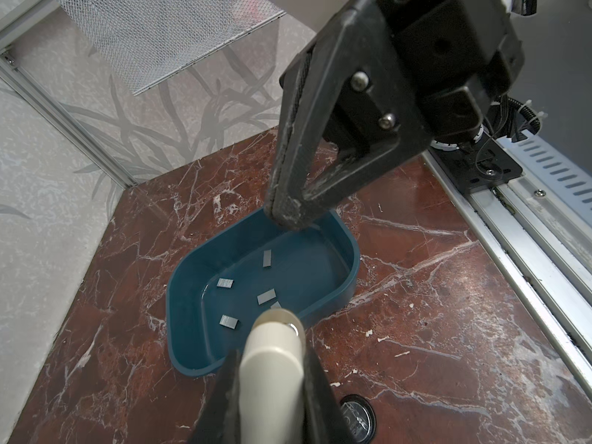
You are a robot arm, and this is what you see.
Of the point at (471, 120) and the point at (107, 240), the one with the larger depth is the point at (107, 240).
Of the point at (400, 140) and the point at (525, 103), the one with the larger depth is the point at (525, 103).
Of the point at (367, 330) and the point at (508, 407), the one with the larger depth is the point at (367, 330).
